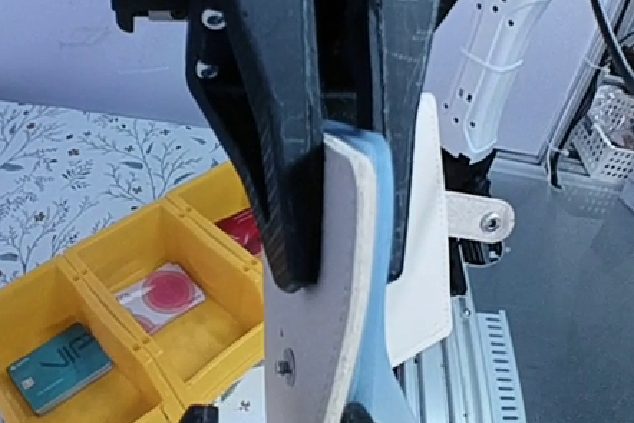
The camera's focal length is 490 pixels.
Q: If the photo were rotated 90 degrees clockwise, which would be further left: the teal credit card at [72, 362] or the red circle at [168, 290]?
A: The teal credit card
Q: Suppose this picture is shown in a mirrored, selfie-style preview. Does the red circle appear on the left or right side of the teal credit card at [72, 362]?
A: Left
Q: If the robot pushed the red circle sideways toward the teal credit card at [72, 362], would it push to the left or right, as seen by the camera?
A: Left
